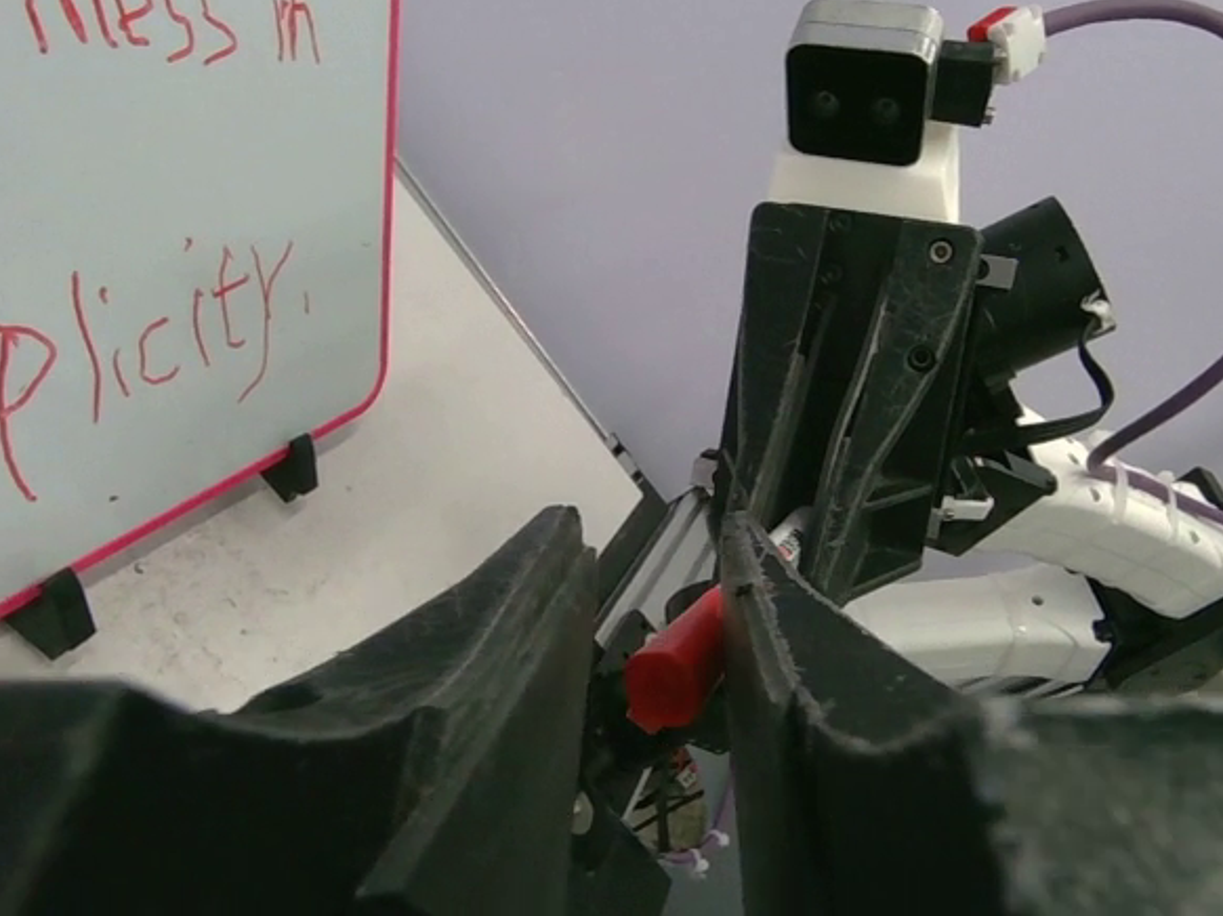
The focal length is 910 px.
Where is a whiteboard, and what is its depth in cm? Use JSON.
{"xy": [93, 108], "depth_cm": 31.5}
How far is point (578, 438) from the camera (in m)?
0.762
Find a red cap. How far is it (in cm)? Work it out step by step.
Position in the image: (669, 673)
Edges: (657, 633), (709, 694)
Apparent size = sqrt((709 - 657)^2 + (694 - 633)^2) = 80 px
Actual size ≈ 1.1 cm
Depth = focal length * actual size / apparent size = 910 * 1.1 / 80 = 12.5 cm
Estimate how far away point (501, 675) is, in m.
0.082
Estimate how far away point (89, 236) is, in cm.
32.8
